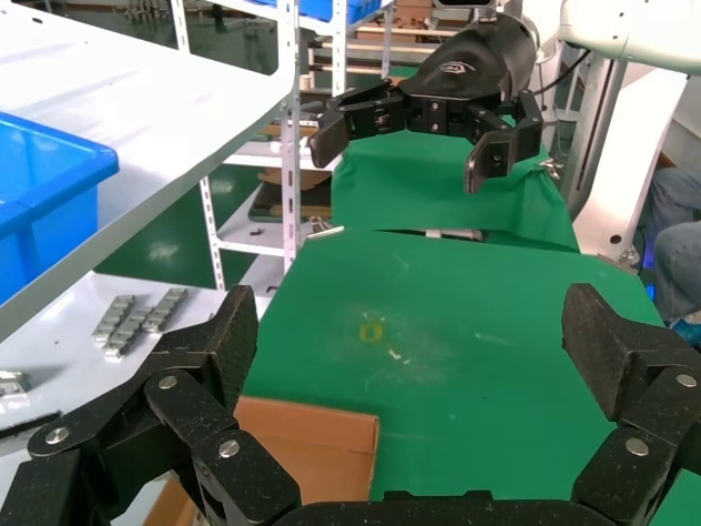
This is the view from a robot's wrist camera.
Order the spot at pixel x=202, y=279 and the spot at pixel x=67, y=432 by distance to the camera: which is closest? The spot at pixel x=67, y=432
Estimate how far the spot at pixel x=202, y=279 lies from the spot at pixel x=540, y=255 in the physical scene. 1677 millimeters
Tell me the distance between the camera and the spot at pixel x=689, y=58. 528 millimeters
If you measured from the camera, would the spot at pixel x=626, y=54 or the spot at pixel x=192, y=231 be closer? The spot at pixel x=626, y=54
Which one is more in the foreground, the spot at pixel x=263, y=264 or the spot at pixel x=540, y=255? The spot at pixel x=540, y=255
